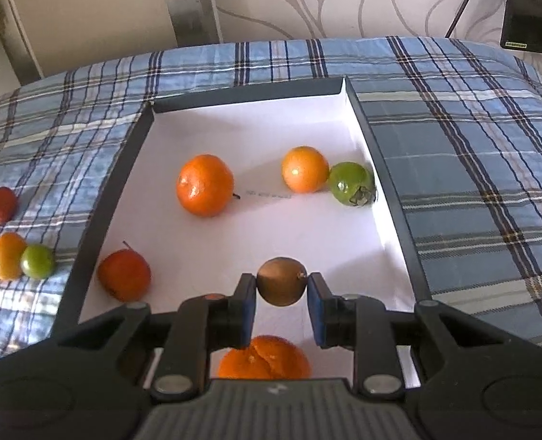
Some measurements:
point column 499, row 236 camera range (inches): 7.8
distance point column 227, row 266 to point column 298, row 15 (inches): 17.9
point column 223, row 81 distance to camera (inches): 14.6
